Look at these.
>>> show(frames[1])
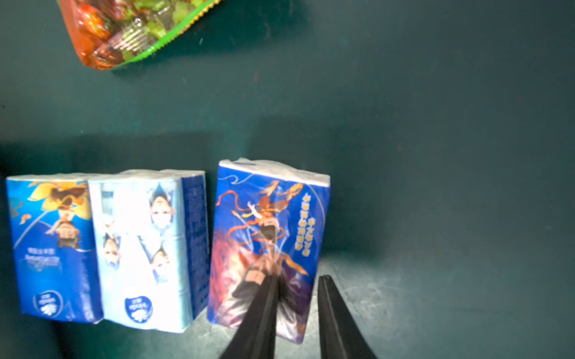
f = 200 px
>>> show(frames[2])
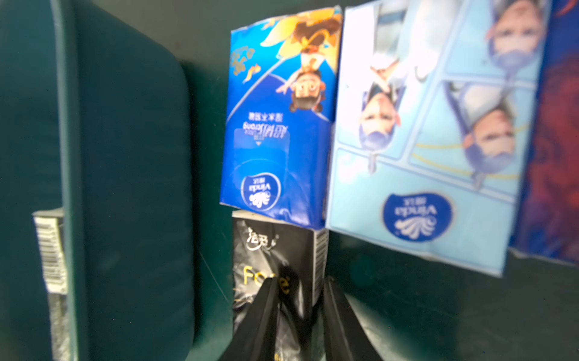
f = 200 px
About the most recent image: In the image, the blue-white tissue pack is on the right.
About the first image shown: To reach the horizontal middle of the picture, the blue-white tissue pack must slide right.
